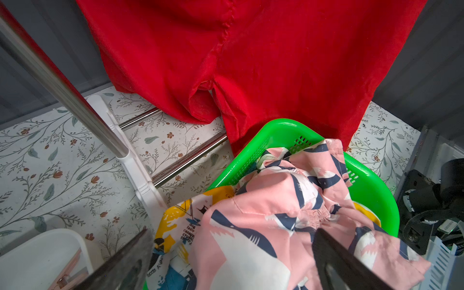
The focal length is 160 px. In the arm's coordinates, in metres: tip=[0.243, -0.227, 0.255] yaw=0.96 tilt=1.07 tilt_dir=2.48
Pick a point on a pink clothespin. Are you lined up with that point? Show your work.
Pink clothespin: at (68, 271)
Where the gripper would land if lowered vertically: (226, 244)
Error right in the image ≈ -0.234 m
Error up in the image ≈ -0.022 m
Image right, in the arm's axes = (cos(yaw), sin(yaw)) = (cos(0.96), sin(0.96)) = (0.574, 0.819)
Image up, in the arm's axes = (-sin(yaw), cos(yaw)) = (-0.819, 0.574)
Move = error right * image right + error up * image up = -0.234 * (0.574, 0.819) + (-0.022) * (-0.819, 0.574) = (-0.116, -0.204) m
New position = tip + move = (0.243, -0.227) + (-0.116, -0.204) = (0.127, -0.431) m
Distance to move = sqrt((-0.116)^2 + (-0.204)^2) = 0.235 m
Lined up (within 0.02 m)? 0.235 >= 0.02, so no
